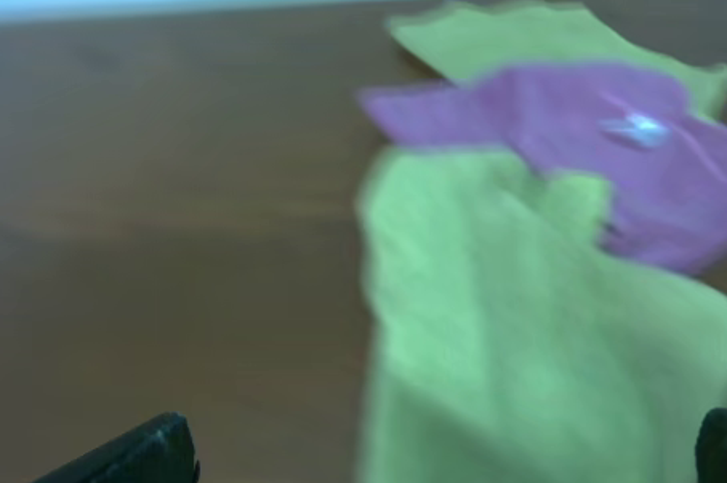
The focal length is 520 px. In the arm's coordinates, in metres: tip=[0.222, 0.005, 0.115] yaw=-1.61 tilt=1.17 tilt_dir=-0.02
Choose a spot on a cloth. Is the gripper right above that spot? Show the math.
Cloth: pixel (468, 39)
Spot straight below the gripper: below the image
Offset right in the image ≈ 0.019 m
Offset up in the image ≈ 0.396 m
Image right, in the arm's axes = (cos(yaw), sin(yaw)) = (cos(-1.61), sin(-1.61)) = (-0.039, -0.999)
Image up, in the arm's axes = (-sin(yaw), cos(yaw)) = (0.999, -0.039)
Move = offset right × image right + offset up × image up = 0.019 × (-0.039, -0.999) + 0.396 × (0.999, -0.039) = (0.395, -0.034) m
Target = tip + move = (0.222, 0.005) + (0.395, -0.034) = (0.617, -0.029) m
Length of the move = √(0.395² + (-0.034)²) = 0.396 m
Lined up (within 0.02 m)? 0.396 ≥ 0.02, so no
